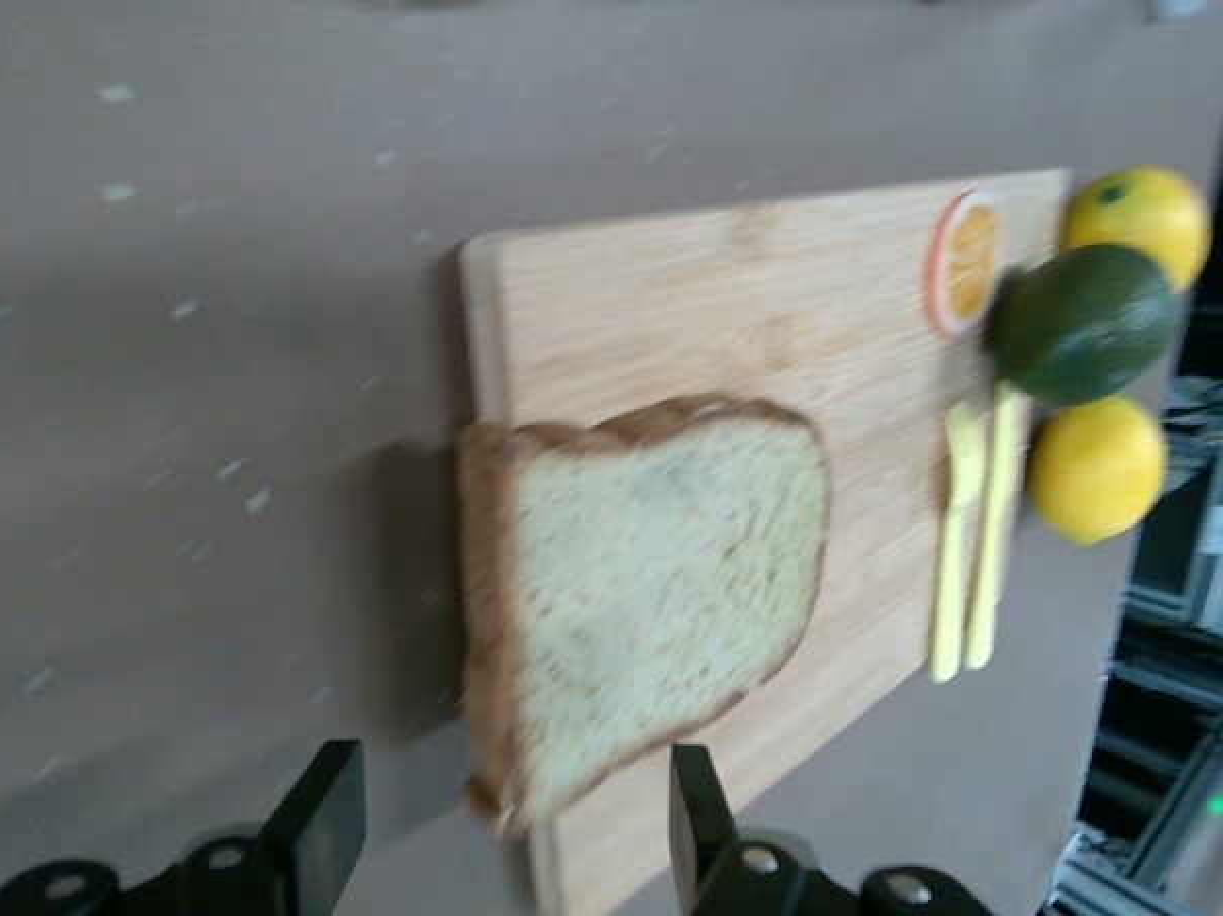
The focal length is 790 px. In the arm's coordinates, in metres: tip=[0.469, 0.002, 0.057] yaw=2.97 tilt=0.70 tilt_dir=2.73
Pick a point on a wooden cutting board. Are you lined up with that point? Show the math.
Wooden cutting board: at (733, 307)
Spot straight below the gripper: (372, 664)
Gap right in the image ≈ 0.118 m
Gap up in the image ≈ 0.091 m
Image right, in the arm's axes = (cos(yaw), sin(yaw)) = (cos(2.97), sin(2.97)) = (-0.985, 0.171)
Image up, in the arm's axes = (-sin(yaw), cos(yaw)) = (-0.171, -0.985)
Move = gap right · image right + gap up · image up = 0.118 · (-0.985, 0.171) + 0.091 · (-0.171, -0.985) = (-0.132, -0.069) m
Goal = tip + move = (0.469, 0.002) + (-0.132, -0.069) = (0.337, -0.067) m
Distance to move = √((-0.132)² + (-0.069)²) = 0.149 m
Lined up (within 0.02 m)? 0.149 ≥ 0.02, so no
